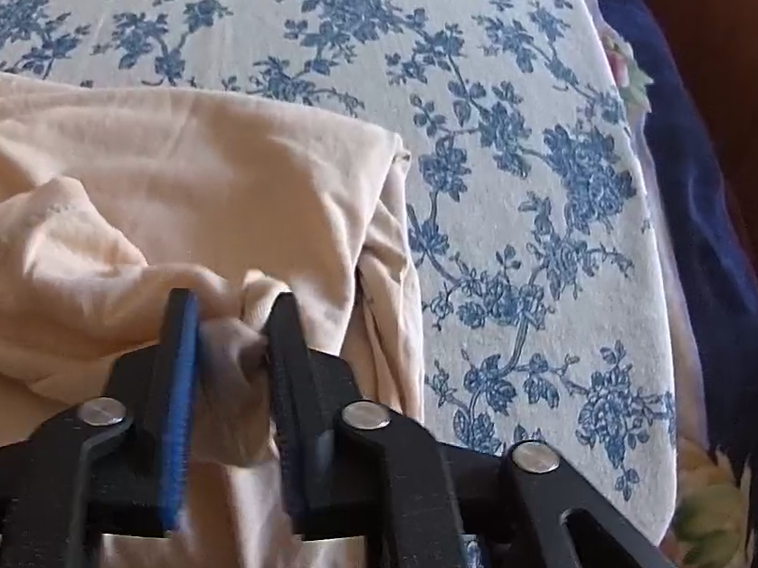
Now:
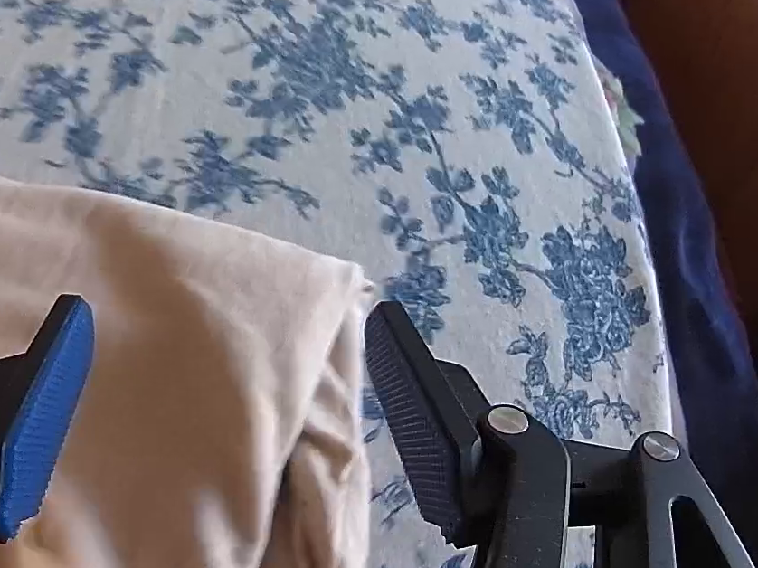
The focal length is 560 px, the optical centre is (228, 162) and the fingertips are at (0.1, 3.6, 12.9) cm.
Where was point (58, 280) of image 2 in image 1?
[171, 150]
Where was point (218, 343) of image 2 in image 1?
[302, 174]
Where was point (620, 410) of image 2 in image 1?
[615, 258]
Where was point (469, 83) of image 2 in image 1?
[480, 22]
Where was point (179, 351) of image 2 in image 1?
[271, 186]
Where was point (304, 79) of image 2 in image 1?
[345, 18]
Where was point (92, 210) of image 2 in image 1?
[194, 100]
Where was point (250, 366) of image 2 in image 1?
[327, 187]
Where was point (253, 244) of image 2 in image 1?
[321, 115]
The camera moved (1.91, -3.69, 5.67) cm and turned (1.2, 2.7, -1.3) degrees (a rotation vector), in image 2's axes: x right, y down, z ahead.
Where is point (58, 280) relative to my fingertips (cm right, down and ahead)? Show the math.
In image 1: (171, 150)
Lens distortion: small
Corrected for the turn = (171, 150) rotated by (-1.2, -2.7, 1.3) degrees = (144, 160)
Disparity in y = 160 - 280 = -120 px
Pixels from centre = 160 - 162 = -2 px
Depth = (focal length × move down - pixels from centre × move ahead) / disparity = (560 × (-3.69) - (-2) × 5.67) / (-120) = (-2066.4 - (-11.34)) / (-120) = -2055.06 / (-120) = 17.1 cm
Right of the camera ≈ -5.5 cm
Down from the camera ≈ 3.8 cm
From the fingertips = (right, down, depth) - fingertips = (-5.5, 3.8, 17.1) - (0.1, 3.6, 12.9) = (-5.6, 0.2, 4.2) cm
If I closed now, would that point be between the fingertips? no
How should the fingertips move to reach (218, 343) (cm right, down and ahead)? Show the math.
In image 1: (302, 174)
Lens distortion: small
Corrected for the turn = (302, 174) rotated by (-1.2, -2.7, 1.3) degrees = (275, 187)
Disparity in y = 187 - 343 = -156 px
Pixels from centre = 187 - 162 = 25 px
Depth = (focal length × move down - pixels from centre × move ahead) / disparity = (560 × (-3.69) - 25 × 5.67) / (-156) = (-2066.4 - 141.75) / (-156) = -2208.15 / (-156) = 14.2 cm
Right of the camera ≈ -0.3 cm
Down from the camera ≈ 4.8 cm
From the fingertips = (right, down, depth) - fingertips = (-0.3, 4.8, 14.2) - (0.1, 3.6, 12.9) = (-0.4, 1.2, 1.3) cm
If I closed now, would that point be between the fingertips? maybe
